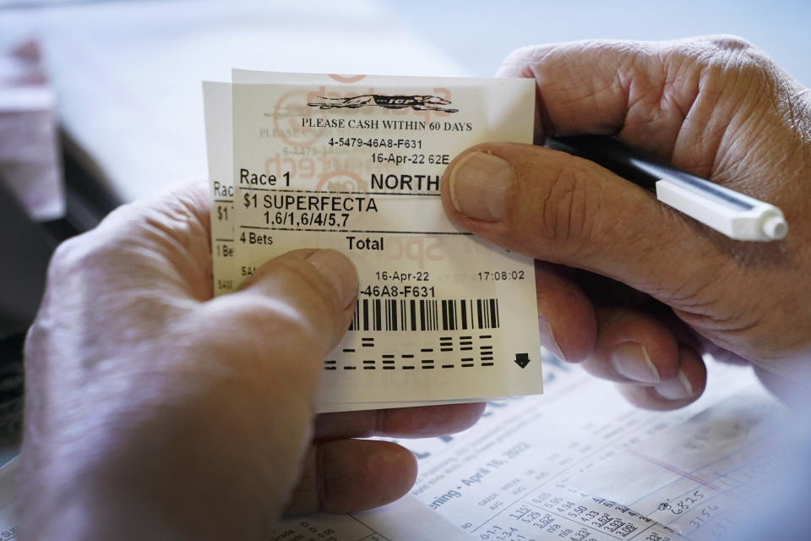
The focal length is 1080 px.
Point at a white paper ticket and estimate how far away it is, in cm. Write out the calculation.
Pixel: (381, 225)
Edges: (262, 73), (508, 395)
Span in the image = √((508 - 262)² + (395 - 73)²) = 405 px
Physical span ≈ 11.6 cm
Depth = focal length × physical span / span in the image = 1080 × 11.6 / 405 = 30.9 cm
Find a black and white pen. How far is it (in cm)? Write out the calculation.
Pixel: (682, 189)
Edges: (550, 137), (785, 235)
Span in the image = √((785 - 550)² + (235 - 137)²) = 255 px
Physical span ≈ 6.7 cm
Depth = focal length × physical span / span in the image = 1080 × 6.7 / 255 = 28.4 cm
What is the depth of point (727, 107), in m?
0.316
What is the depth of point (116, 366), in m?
0.260
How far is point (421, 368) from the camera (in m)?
0.312
